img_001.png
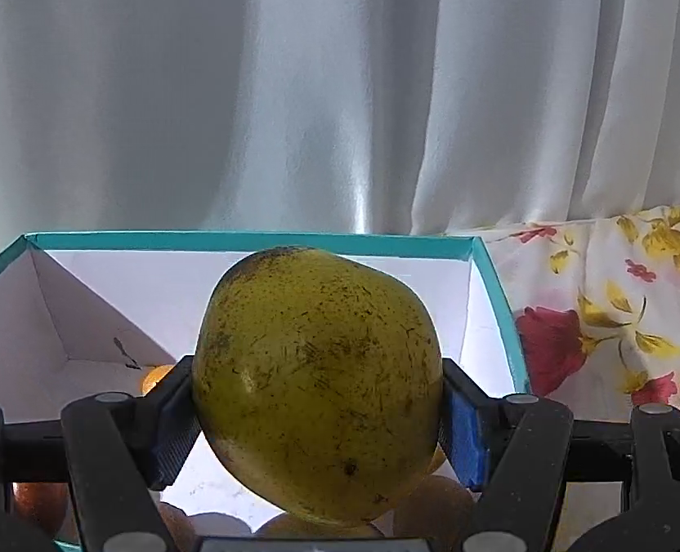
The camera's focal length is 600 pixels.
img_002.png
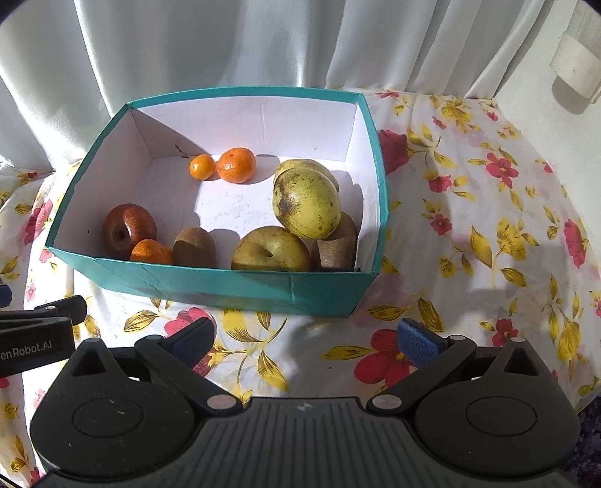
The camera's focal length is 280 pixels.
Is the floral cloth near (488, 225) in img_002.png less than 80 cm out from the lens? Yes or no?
Yes
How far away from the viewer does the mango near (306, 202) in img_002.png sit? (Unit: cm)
21.2 cm or so.
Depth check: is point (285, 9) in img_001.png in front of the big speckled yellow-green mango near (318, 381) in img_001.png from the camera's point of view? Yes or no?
No
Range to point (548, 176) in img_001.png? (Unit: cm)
Point (548, 176) in img_001.png sits about 50.6 cm away.
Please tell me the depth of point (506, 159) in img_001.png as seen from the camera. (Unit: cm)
Around 48.9 cm.
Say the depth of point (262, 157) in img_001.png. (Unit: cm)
Depth: 44.9 cm.
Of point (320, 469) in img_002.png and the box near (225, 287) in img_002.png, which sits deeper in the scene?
The box near (225, 287) in img_002.png sits farther back.
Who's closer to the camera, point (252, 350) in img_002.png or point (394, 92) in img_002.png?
point (252, 350) in img_002.png
